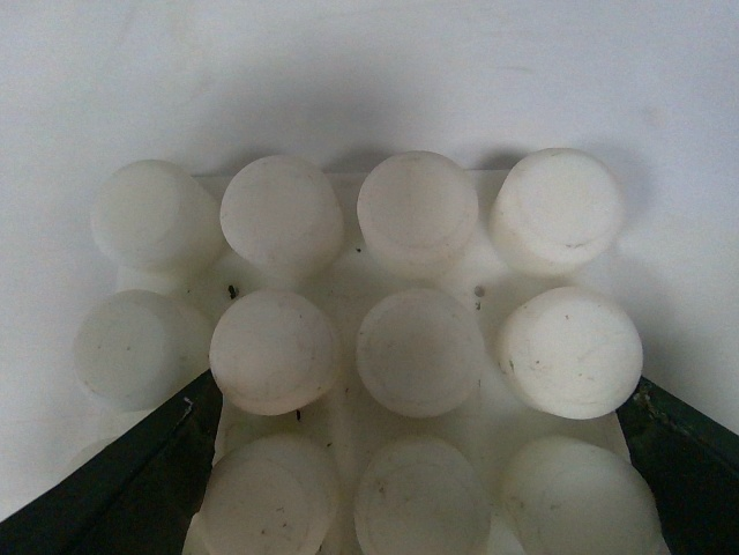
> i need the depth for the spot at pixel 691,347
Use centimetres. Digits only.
10.0
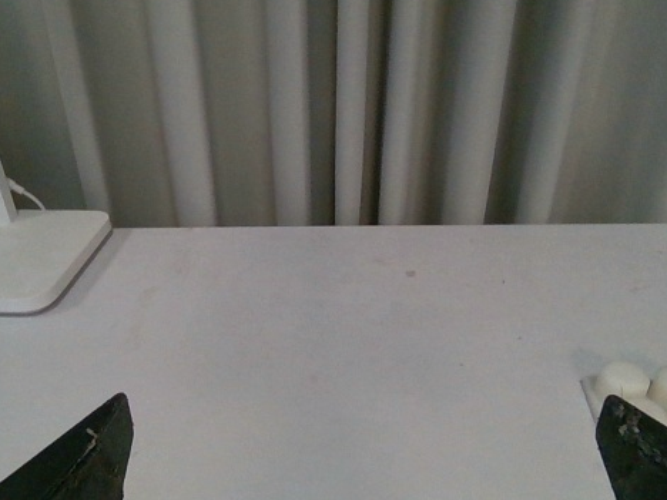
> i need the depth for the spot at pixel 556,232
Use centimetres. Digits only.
57.4
